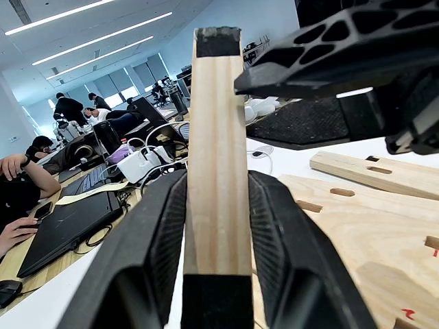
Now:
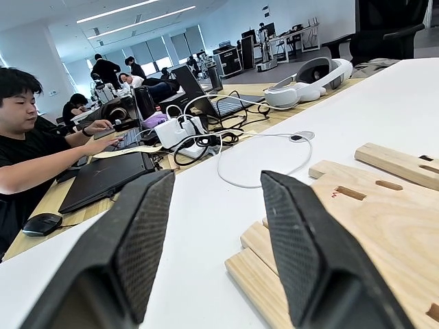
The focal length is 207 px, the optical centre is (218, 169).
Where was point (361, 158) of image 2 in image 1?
[316, 167]
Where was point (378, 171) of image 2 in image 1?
[332, 177]
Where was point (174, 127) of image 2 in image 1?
[138, 160]
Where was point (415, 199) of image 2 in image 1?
[366, 203]
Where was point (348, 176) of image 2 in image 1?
[305, 188]
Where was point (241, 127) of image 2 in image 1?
hidden
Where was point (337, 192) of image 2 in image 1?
hidden
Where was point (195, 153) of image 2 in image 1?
hidden
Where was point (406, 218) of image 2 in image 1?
[360, 225]
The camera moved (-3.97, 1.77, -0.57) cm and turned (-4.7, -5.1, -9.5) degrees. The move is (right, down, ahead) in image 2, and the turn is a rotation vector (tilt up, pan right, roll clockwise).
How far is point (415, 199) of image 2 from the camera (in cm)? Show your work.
In image 1: (366, 203)
Lens distortion: small
With the camera's turn undone = (366, 203) rotated by (4.7, 5.1, 9.5) degrees = (386, 214)
Parallax in x = 386 - 415 = -29 px
Pixels from centre = 386 - 218 = 168 px
Depth = (focal length * move right - pixels from centre * move ahead) / parallax = (207 * (-3.97) - 168 * (-0.57)) / (-29) = (-821.79 - (-95.76)) / (-29) = -726.03 / (-29) = 25.0 cm
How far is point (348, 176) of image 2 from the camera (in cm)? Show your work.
In image 1: (305, 188)
Lens distortion: small
With the camera's turn undone = (305, 188) rotated by (4.7, 5.1, 9.5) degrees = (324, 188)
Parallax in x = 324 - 348 = -24 px
Pixels from centre = 324 - 218 = 106 px
Depth = (focal length * move right - pixels from centre * move ahead) / parallax = (207 * (-3.97) - 106 * (-0.57)) / (-24) = (-821.79 - (-60.42)) / (-24) = -761.37 / (-24) = 31.7 cm
